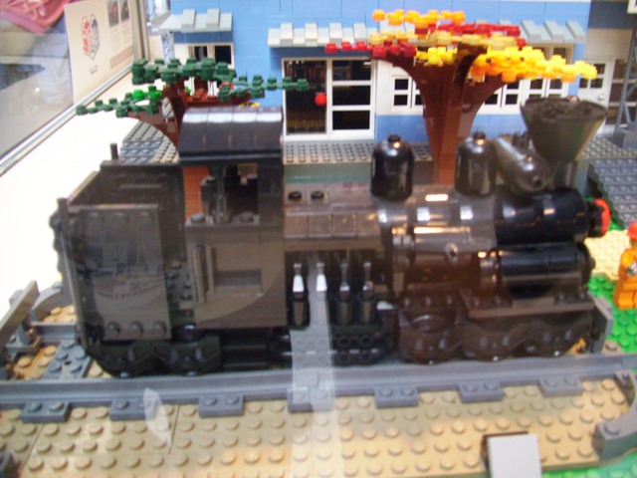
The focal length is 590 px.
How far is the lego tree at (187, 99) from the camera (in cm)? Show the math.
Opposite edges: (75, 110), (308, 87)
Real span ≈ 13.4 cm
Apparent span = √((308 - 75)² + (110 - 87)²) = 234 px
Depth = focal length · real span / apparent span = 590 · 13.4 / 234 = 33.8 cm
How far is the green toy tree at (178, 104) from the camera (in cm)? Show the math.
Opposite edges: (77, 113), (309, 87)
Real span ≈ 13.3 cm
Apparent span = √((309 - 77)² + (113 - 87)²) = 233 px
Depth = focal length · real span / apparent span = 590 · 13.3 / 233 = 33.7 cm
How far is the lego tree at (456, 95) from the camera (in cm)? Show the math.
Opposite edges: (438, 180), (596, 69)
Real span ≈ 11.1 cm
Apparent span = √((596 - 438)² + (180 - 69)²) = 193 px
Depth = focal length · real span / apparent span = 590 · 11.1 / 193 = 33.9 cm
